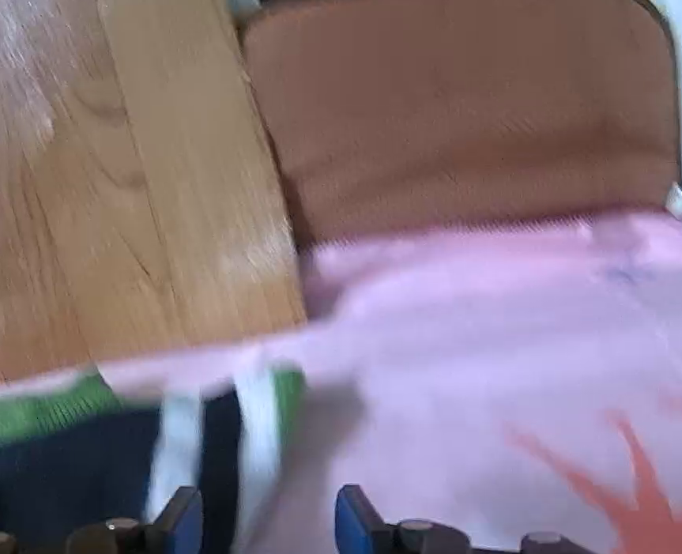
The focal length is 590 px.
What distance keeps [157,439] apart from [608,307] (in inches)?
11.03

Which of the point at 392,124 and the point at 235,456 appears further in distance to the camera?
the point at 392,124

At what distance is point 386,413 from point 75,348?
0.222 m

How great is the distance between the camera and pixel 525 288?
37.6 cm

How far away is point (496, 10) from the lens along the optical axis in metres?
0.351

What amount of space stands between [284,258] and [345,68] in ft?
0.410

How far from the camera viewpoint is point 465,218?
1.283 feet

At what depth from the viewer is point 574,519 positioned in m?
0.207

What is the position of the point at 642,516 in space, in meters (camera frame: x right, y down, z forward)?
(0.124, 0.089, 0.199)

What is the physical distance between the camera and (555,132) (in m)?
0.382

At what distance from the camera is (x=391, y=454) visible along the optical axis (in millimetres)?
269

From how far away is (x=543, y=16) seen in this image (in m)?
0.354

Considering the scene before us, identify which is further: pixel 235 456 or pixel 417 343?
pixel 417 343

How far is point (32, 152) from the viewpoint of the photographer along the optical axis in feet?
1.105

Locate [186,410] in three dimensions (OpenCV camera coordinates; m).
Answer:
(-0.080, 0.069, 0.292)

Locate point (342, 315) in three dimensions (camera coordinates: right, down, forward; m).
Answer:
(0.001, 0.025, 0.386)

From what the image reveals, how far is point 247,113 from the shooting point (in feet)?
1.095

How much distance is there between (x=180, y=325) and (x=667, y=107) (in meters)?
0.382

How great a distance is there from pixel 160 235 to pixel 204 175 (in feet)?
0.151

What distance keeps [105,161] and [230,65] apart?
0.096 m
